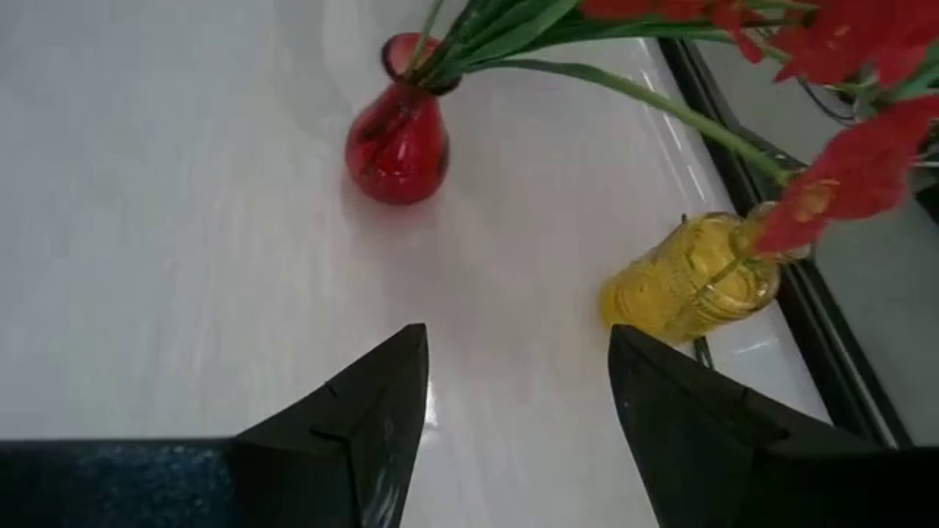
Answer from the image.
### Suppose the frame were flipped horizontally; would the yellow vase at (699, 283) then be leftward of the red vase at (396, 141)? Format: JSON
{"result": "yes"}

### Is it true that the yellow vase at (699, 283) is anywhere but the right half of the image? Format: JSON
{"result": "no"}

